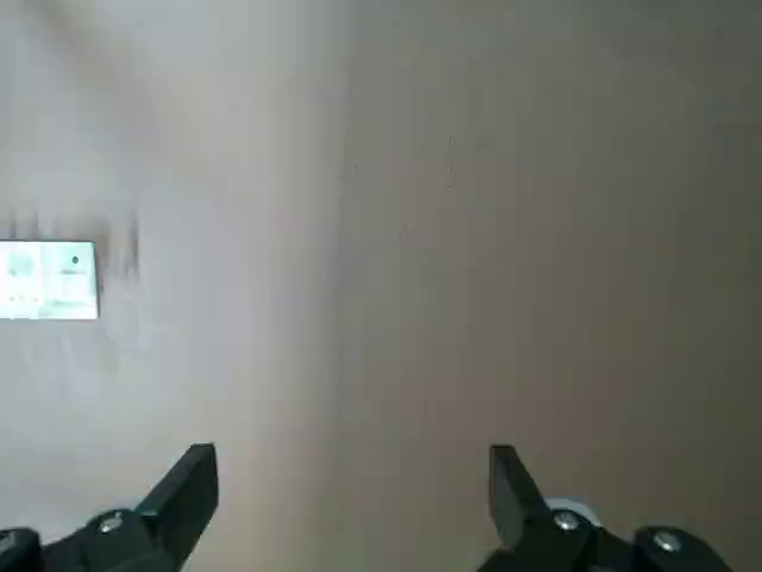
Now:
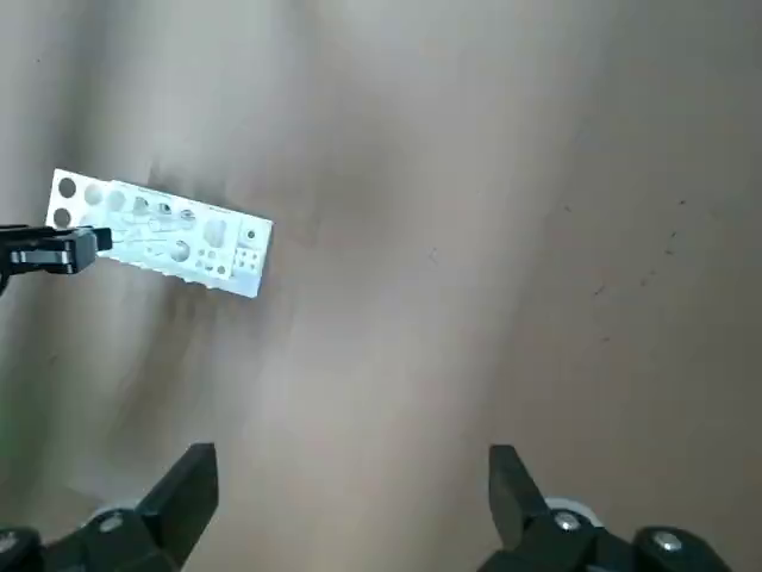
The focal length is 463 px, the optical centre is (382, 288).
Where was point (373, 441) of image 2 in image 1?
[240, 425]
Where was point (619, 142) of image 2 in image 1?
[384, 104]
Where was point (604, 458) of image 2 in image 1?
[445, 385]
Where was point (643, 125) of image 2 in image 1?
[401, 85]
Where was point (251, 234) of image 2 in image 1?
[76, 259]
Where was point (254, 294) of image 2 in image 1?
[94, 316]
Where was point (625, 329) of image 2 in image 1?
[433, 267]
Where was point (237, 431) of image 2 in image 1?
[112, 450]
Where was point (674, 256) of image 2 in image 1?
[456, 194]
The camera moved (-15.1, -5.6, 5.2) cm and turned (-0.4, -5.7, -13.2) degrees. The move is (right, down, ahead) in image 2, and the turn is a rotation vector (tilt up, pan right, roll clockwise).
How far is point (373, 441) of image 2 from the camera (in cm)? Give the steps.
Match in image 1: (240, 425)
Lens distortion: small
With the camera's turn undone = (240, 425) rotated by (0.4, 5.7, 13.2) degrees = (263, 388)
Disparity in x = 263 - 373 = -110 px
Pixels from centre = 263 - 382 = -119 px
Depth = (focal length * move right - pixels from centre * move ahead) / disparity = (463 * (-15.1) - (-119) * 5.2) / (-110) = (-6991.3 - (-618.8)) / (-110) = -6372.5 / (-110) = 57.9 cm
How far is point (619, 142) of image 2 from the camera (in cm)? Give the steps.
Match in image 1: (384, 104)
Lens distortion: small
With the camera's turn undone = (384, 104) rotated by (0.4, 5.7, 13.2) degrees = (473, 109)
Disparity in x = 473 - 619 = -146 px
Pixels from centre = 473 - 382 = 91 px
Depth = (focal length * move right - pixels from centre * move ahead) / disparity = (463 * (-15.1) - 91 * 5.2) / (-146) = (-6991.3 - 473.2) / (-146) = -7464.5 / (-146) = 51.1 cm
